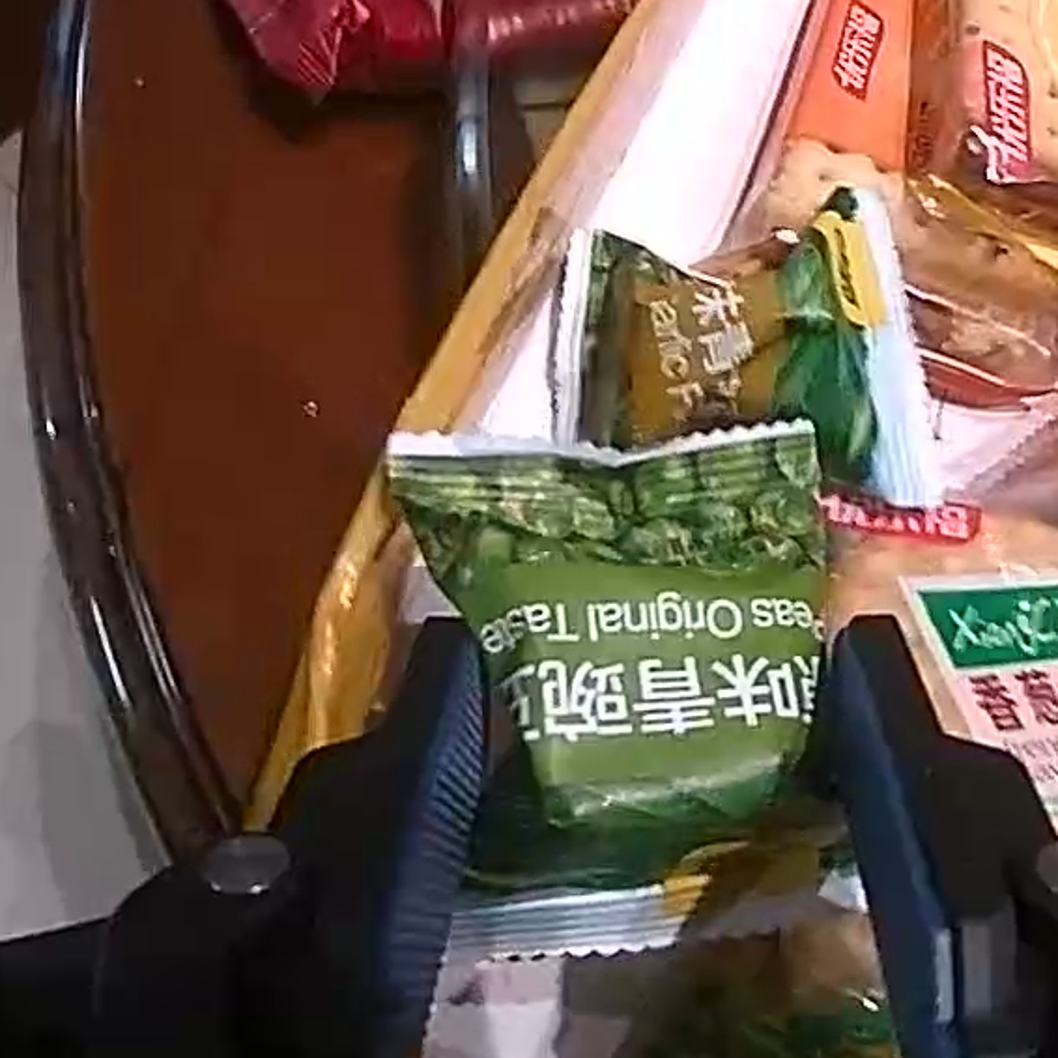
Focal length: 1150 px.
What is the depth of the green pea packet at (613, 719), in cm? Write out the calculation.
Actual size ≈ 4.6 cm
Endpoints: (604, 450), (619, 889)
Size in the image = sqrt((619 - 604)^2 + (889 - 450)^2) = 439 px
Distance from the camera = focal length * actual size / size in the image = 1150 * 4.6 / 439 = 12.1 cm
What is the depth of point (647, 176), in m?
0.193
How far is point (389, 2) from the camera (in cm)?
24.0
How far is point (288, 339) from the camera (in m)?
0.223
